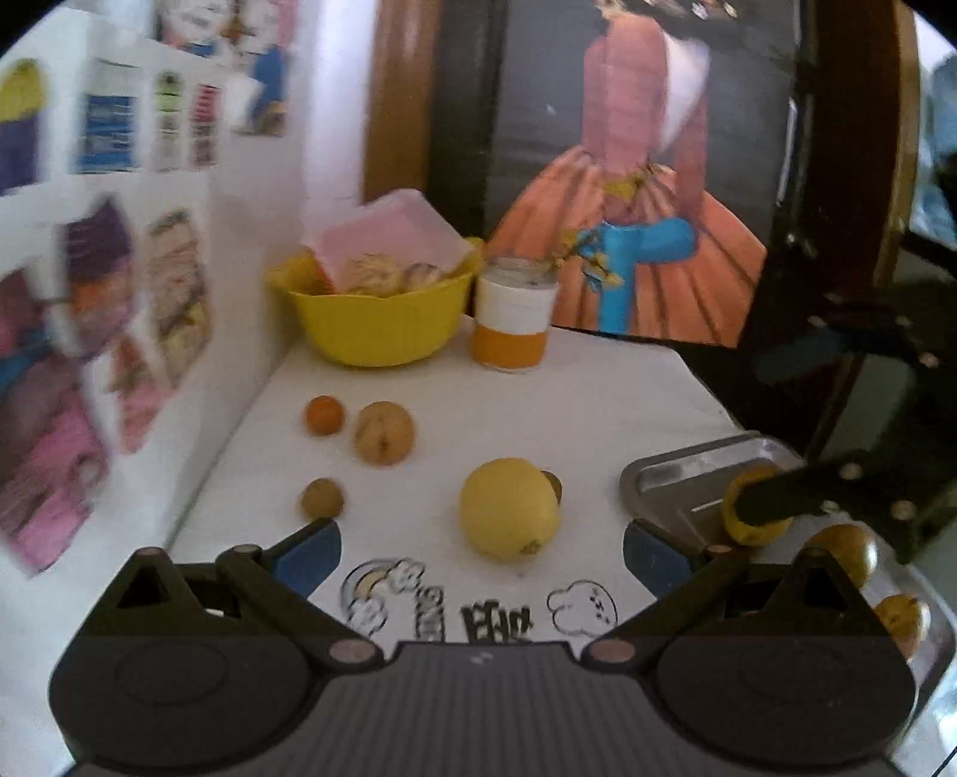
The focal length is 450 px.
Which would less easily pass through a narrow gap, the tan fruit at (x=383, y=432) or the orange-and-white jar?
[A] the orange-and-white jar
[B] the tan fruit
[A] the orange-and-white jar
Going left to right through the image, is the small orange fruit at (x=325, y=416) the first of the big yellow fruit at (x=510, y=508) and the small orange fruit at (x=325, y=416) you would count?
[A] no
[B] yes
[B] yes
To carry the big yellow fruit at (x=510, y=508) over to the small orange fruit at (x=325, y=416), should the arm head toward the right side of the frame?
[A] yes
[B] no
[B] no
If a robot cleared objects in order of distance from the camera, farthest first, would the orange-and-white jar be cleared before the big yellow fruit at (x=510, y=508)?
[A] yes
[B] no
[A] yes
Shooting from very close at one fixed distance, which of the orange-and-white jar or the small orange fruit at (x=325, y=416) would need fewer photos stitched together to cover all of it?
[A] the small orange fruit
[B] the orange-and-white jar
[A] the small orange fruit
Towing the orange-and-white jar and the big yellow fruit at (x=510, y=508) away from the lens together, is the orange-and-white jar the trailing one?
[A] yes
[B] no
[B] no
